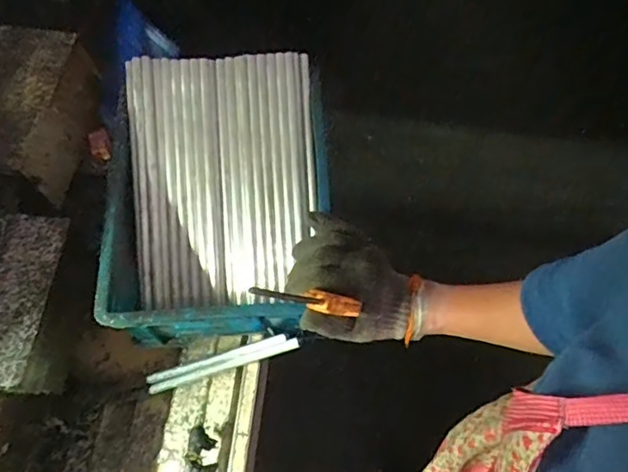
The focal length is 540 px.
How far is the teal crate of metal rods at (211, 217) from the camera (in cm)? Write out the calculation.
Endpoints: (206, 57), (206, 335)
Actual span ≈ 34.0 cm
Span in the image = 335 - 57 = 278 px
Distance from the camera = focal length · actual span / span in the image = 540 · 34.0 / 278 = 66.0 cm
